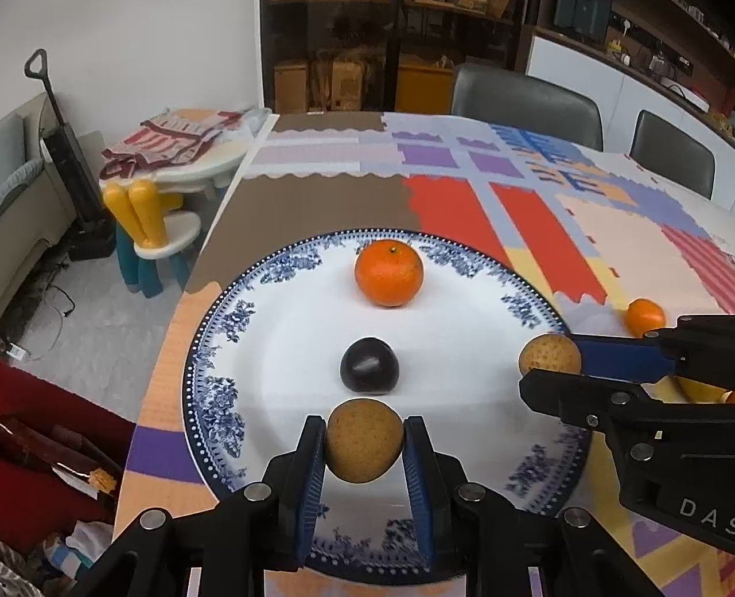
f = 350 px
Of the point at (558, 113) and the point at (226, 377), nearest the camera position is the point at (226, 377).
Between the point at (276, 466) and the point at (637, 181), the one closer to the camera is the point at (276, 466).
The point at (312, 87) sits 110.7 centimetres from the camera.
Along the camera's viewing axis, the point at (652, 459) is 5.9 centimetres out.
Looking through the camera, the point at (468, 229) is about 28.9 centimetres away.
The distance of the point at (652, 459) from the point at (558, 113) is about 75.0 centimetres.
